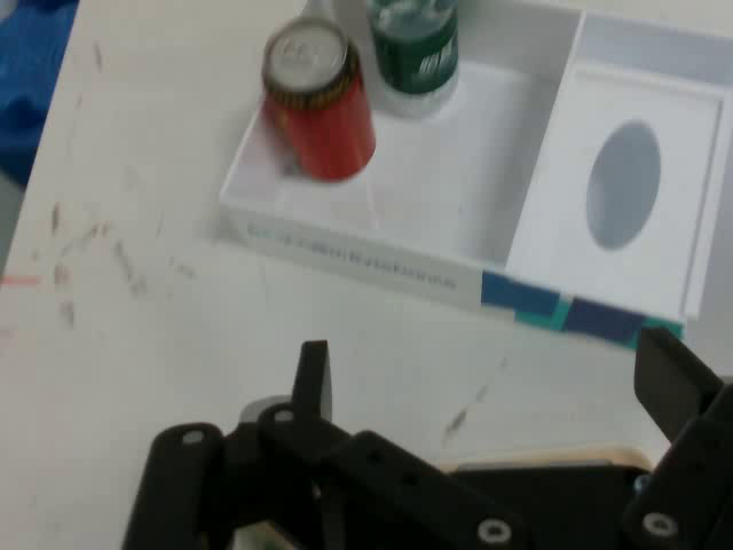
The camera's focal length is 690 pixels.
Measured from the camera, the red can located at (318, 101) is 420mm away.
Measured in 3D, the distance from the green-labelled bottle located at (411, 52) to the red can located at (318, 101) is 75mm.
The z-distance from the camera to the box located at (379, 258) is 452mm.
The green-labelled bottle located at (411, 52) sits 449mm from the camera.
The spot at pixel (259, 267) has a depth from the camera of 511mm.
Taking depth into account, the spot at pixel (570, 40) and the box located at (379, 258) are 196mm apart.
The camera is separated from the spot at pixel (9, 382) by 497mm.
